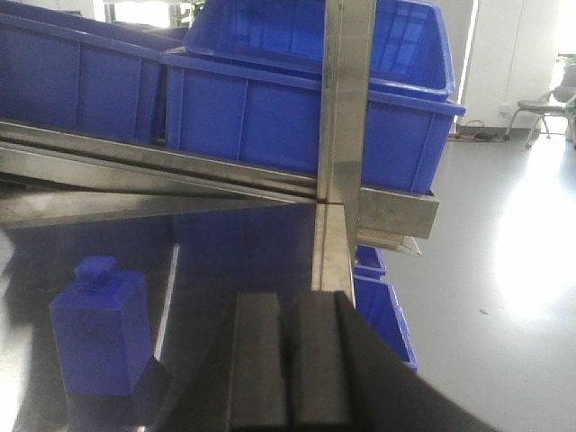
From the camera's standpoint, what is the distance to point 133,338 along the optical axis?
308mm

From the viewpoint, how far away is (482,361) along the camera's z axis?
5.287 feet

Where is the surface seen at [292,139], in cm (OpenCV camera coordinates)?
(0.7, -10.3, 73.1)

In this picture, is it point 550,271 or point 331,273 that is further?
point 550,271

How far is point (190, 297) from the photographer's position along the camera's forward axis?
1.383ft

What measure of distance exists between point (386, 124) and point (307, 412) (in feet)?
2.209

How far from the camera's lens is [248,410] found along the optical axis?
77mm

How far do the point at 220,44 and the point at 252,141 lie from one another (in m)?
0.265

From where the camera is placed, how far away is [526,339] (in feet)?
5.649

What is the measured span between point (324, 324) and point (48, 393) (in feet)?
0.903

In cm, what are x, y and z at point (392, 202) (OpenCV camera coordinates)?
(17.2, 0.0, 73.0)

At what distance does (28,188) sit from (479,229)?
8.292ft

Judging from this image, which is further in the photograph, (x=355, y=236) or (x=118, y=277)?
(x=355, y=236)

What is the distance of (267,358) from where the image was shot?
9.0 cm

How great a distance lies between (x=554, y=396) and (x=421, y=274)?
0.807 meters

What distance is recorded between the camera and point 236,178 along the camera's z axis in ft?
2.381

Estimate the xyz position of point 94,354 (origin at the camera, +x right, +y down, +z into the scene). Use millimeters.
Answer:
(-129, 102, 302)

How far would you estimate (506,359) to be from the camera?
1620mm

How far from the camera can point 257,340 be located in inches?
3.73

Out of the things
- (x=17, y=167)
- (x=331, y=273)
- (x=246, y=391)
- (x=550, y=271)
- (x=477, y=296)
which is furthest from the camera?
(x=550, y=271)

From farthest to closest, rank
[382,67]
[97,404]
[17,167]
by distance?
[382,67] → [17,167] → [97,404]

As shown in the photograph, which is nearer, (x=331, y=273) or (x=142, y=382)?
(x=142, y=382)

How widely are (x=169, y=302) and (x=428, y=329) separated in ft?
5.185
